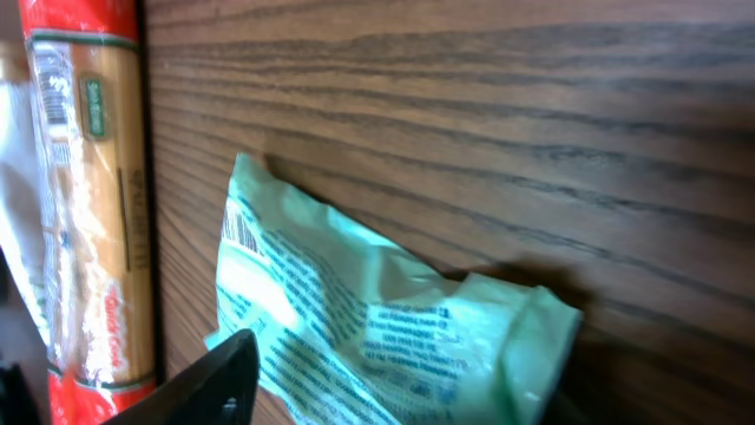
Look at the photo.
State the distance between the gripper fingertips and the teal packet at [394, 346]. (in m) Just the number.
0.010
